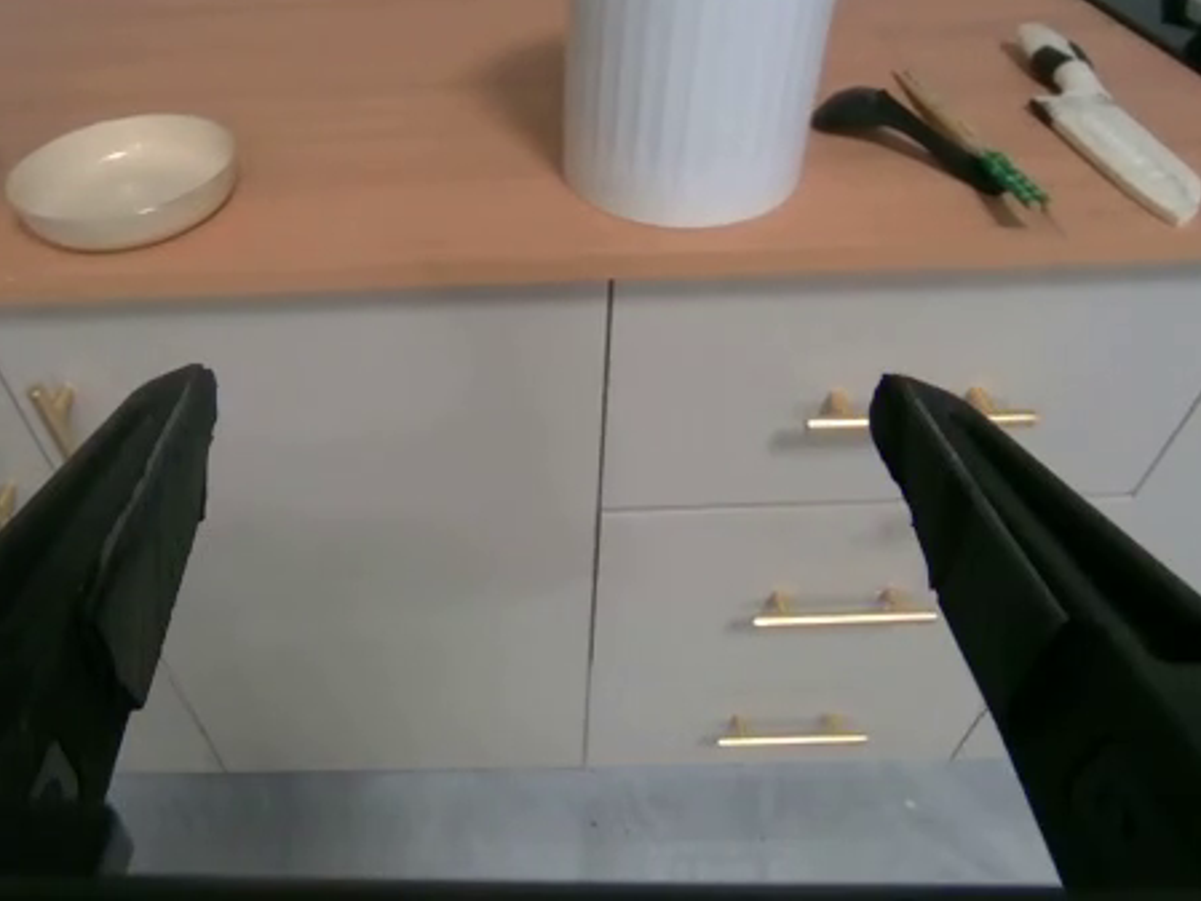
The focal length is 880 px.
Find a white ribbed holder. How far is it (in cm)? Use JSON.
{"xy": [696, 73], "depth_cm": 40.6}
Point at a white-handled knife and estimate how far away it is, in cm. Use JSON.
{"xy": [1114, 137], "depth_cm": 50.0}
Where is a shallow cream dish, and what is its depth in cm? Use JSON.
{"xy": [124, 177], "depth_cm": 52.7}
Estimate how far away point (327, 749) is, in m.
0.883
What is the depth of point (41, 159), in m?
0.512
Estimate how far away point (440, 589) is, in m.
0.676
